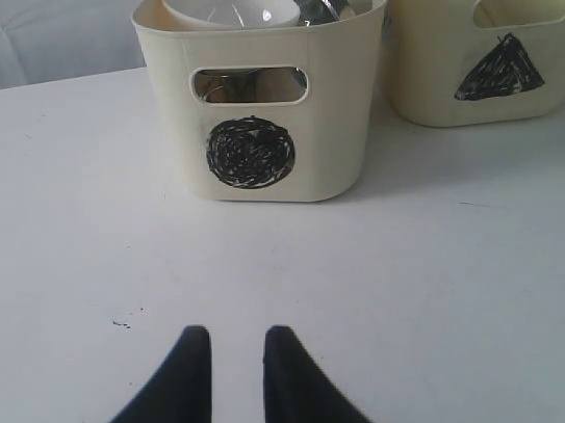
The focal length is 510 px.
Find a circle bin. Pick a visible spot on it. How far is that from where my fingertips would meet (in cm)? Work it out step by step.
Where the fingertips would meet: pixel (237, 362), depth ~ 12.0 cm
Circle bin: pixel (258, 104), depth ~ 36.6 cm
Forward = object depth - fingertip depth = 36.6 - 12.0 = 24.6 cm
Right of the fingertips ~ 1.9 cm
Down from the fingertips ~ -11.9 cm
Distance = sqrt(forward**2 + right**2 + down**2) = sqrt(24.6**2 + 1.9**2 + (-11.9)**2) = 27.4 cm
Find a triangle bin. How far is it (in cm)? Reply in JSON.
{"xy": [482, 62], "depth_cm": 45.0}
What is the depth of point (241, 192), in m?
0.433
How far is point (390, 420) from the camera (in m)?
0.277
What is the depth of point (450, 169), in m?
0.457
